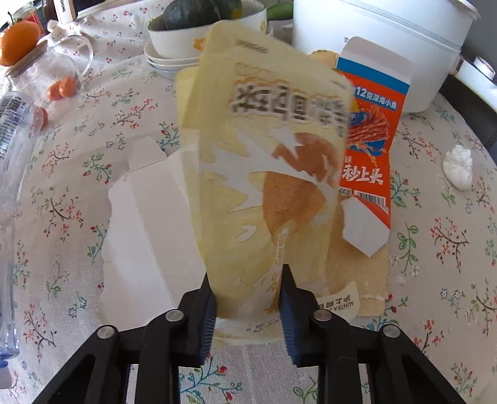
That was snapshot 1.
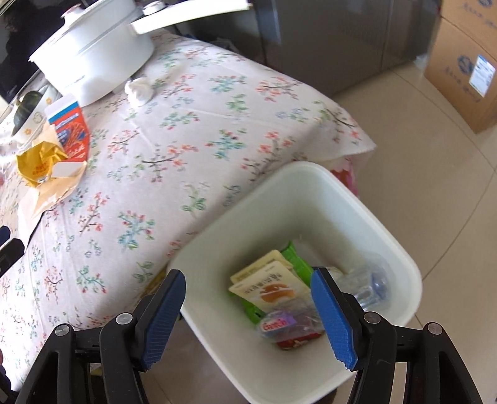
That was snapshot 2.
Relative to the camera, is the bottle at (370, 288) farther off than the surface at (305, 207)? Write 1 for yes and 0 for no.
0
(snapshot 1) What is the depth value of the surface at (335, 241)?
14cm or so.
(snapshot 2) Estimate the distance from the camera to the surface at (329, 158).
Looks like 24cm.
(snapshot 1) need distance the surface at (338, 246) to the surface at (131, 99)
They're about 28cm apart.
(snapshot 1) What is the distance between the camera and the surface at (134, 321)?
About 12cm from the camera.
